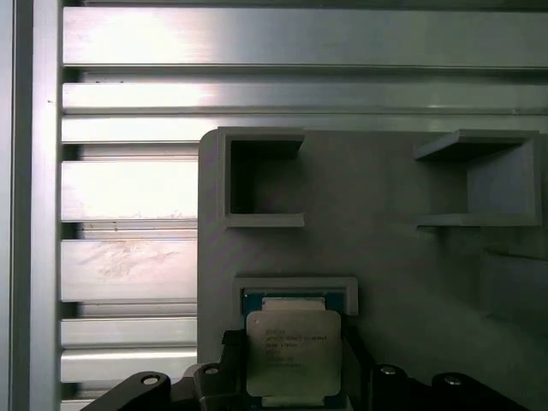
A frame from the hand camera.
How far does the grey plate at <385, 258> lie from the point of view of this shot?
approximately 0.168 m
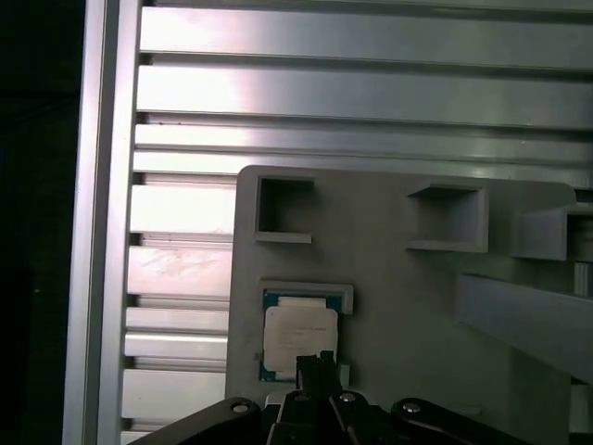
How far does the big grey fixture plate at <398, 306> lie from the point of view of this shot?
approximately 0.231 m
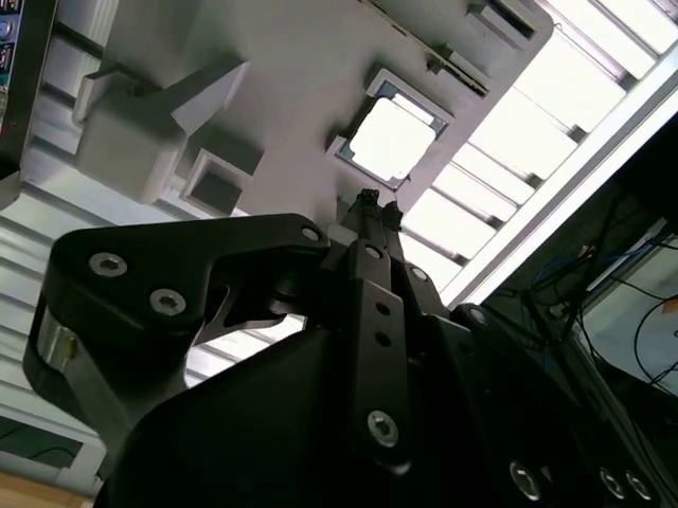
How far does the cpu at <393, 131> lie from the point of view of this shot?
approximately 0.258 m
